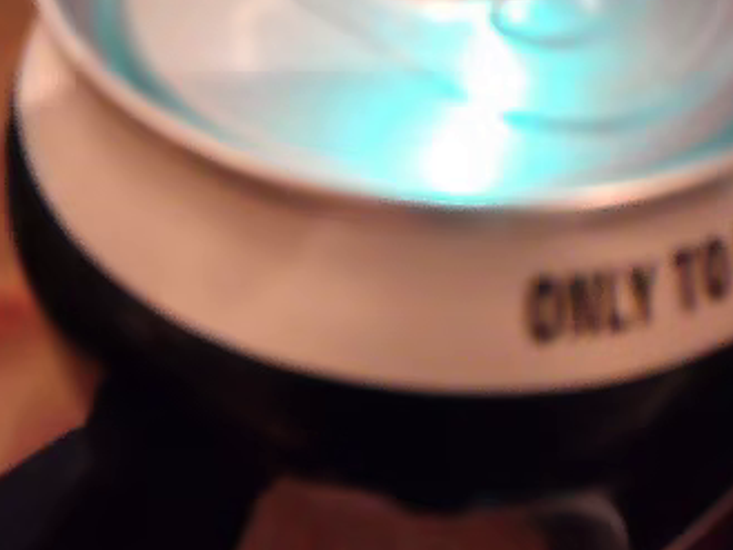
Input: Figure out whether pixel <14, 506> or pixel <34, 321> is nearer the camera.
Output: pixel <14, 506>
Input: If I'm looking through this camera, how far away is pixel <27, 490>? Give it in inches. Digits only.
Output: 4.1
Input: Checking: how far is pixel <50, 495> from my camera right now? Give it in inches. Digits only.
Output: 4.0
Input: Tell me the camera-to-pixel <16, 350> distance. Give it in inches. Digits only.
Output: 15.1
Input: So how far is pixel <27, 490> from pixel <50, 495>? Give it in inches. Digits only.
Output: 0.1
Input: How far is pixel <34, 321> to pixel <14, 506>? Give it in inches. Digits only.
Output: 12.1
